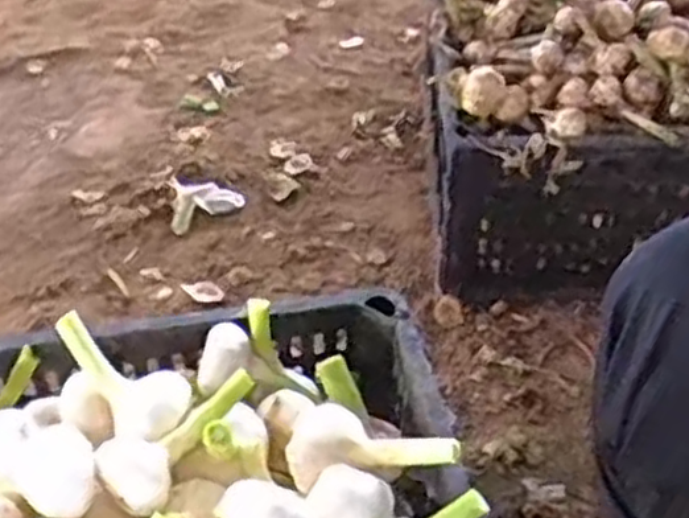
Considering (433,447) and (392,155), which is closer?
(433,447)

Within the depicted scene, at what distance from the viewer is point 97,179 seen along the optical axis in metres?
1.158

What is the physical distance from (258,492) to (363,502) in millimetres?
69

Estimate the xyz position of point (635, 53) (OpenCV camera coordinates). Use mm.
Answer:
(299, -210, 934)

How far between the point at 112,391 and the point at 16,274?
46.9 centimetres

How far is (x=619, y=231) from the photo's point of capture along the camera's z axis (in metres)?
0.995

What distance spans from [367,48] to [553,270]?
572mm

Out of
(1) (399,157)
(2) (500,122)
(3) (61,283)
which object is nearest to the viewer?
(2) (500,122)

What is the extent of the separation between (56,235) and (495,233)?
504mm

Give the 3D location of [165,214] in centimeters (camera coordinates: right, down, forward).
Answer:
(-21.3, -5.2, 112.8)

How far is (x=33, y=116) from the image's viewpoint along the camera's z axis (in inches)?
50.84

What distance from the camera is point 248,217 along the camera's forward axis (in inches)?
44.62

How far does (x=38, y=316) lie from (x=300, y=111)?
487 mm

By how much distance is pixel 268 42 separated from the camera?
1.414m

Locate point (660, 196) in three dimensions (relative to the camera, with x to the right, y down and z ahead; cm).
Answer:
(33.8, -6.7, 96.0)

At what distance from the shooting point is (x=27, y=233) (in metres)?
1.092

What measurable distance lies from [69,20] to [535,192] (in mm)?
833

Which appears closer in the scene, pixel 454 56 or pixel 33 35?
pixel 454 56

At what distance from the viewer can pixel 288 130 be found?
1.283m

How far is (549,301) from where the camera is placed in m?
1.043

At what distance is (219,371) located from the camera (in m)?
0.655

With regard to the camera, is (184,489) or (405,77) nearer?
(184,489)

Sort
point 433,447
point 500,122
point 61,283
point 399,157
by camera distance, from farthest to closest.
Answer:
point 399,157 > point 61,283 > point 500,122 > point 433,447
